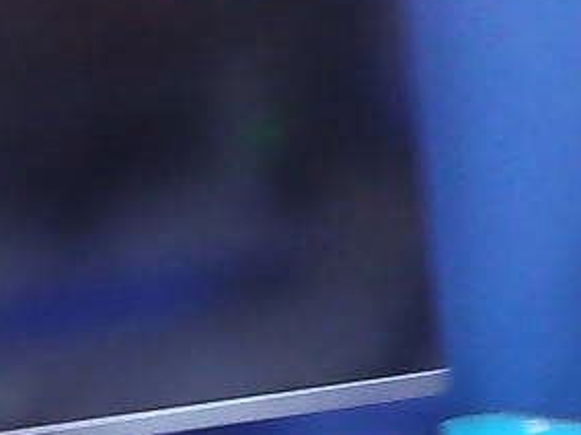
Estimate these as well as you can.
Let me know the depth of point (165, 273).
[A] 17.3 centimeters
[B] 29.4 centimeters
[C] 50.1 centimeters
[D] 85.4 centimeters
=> C
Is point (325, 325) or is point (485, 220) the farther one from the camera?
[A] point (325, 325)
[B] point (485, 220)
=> B
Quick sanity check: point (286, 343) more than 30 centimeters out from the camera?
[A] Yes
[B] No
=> A
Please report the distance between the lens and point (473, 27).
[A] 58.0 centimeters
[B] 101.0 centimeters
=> A
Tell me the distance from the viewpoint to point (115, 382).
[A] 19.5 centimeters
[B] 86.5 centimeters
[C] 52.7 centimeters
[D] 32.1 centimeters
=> C
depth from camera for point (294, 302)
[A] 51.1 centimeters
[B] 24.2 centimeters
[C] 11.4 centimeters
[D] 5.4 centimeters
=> A
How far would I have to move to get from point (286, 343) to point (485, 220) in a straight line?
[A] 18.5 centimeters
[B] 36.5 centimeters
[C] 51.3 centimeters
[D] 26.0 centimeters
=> A
